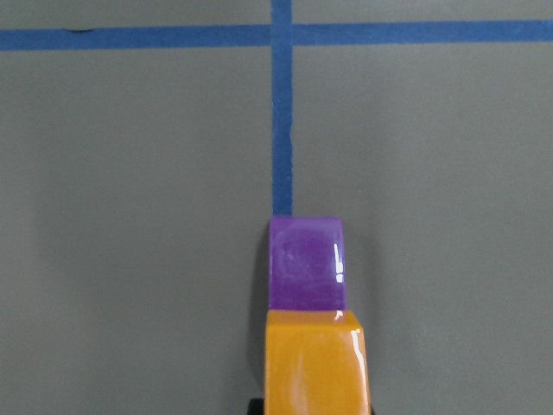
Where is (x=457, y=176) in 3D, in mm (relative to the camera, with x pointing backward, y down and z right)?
(-191, -14, 86)

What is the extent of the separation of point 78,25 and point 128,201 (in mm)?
88

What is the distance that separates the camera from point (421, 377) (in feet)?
0.636

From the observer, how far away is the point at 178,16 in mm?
191

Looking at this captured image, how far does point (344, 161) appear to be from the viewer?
19.2cm

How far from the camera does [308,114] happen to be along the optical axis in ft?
0.628

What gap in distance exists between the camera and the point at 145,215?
194mm

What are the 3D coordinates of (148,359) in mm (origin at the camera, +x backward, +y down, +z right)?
(-196, 75, -64)

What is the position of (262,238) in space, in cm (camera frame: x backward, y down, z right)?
(-19.4, 1.5, -0.7)

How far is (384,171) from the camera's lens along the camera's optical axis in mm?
191

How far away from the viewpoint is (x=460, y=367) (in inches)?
7.60

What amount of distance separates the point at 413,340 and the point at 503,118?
0.115 meters

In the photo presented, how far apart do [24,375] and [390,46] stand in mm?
241

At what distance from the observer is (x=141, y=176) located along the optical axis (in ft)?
0.636

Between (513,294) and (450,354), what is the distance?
42mm

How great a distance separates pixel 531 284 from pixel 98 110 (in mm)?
225

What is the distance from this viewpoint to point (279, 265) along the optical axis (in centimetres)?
17.1

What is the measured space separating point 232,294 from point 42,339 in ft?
0.318
